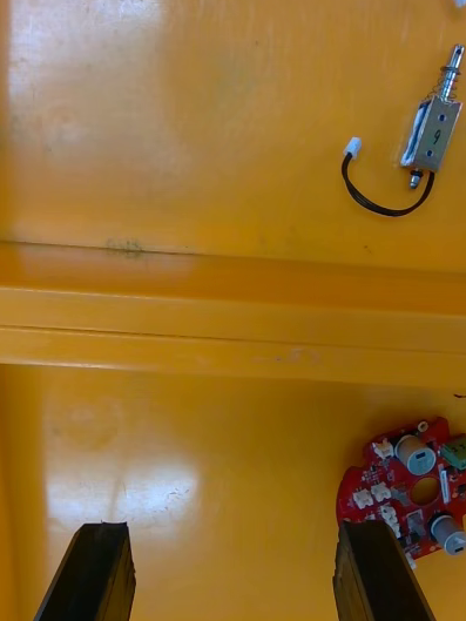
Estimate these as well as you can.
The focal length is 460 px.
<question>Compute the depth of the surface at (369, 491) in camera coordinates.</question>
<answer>about 252 millimetres</answer>
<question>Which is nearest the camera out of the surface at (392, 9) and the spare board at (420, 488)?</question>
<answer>the surface at (392, 9)</answer>
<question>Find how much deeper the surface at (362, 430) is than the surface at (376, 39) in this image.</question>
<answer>about 56 millimetres</answer>
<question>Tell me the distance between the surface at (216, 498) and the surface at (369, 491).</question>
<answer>about 88 millimetres</answer>
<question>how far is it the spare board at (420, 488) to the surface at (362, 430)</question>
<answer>about 52 millimetres</answer>
